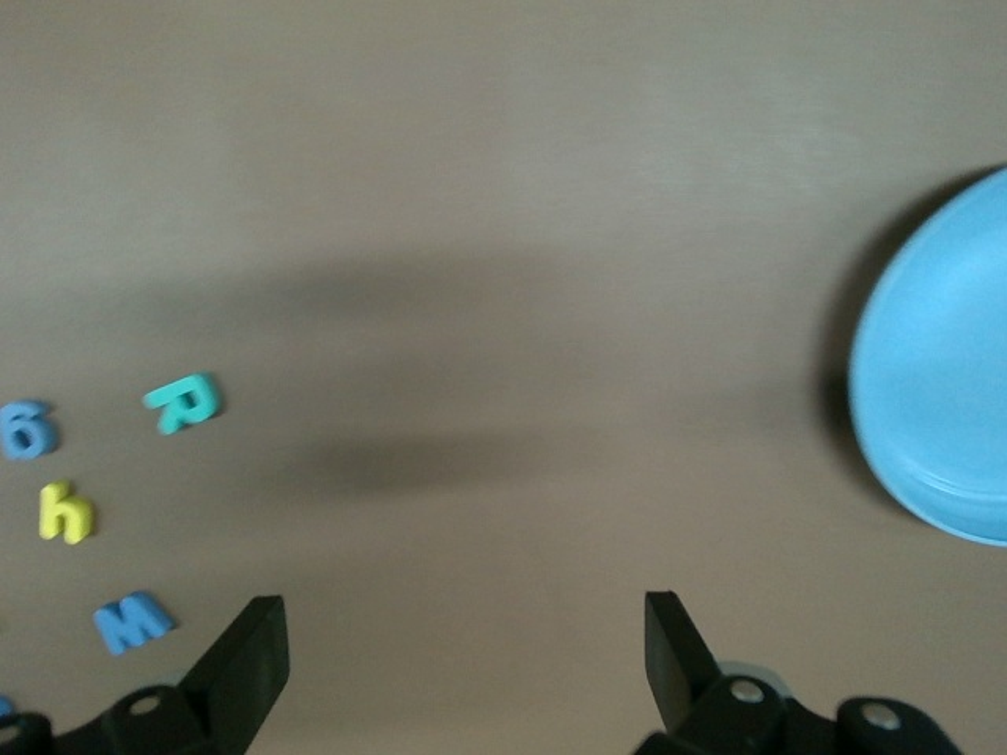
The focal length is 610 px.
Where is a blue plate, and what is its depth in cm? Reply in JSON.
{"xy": [929, 370], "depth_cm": 31.3}
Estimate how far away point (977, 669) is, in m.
0.359
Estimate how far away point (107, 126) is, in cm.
30.3
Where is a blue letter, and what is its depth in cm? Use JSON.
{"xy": [131, 622], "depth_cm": 36.3}
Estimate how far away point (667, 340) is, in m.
0.320
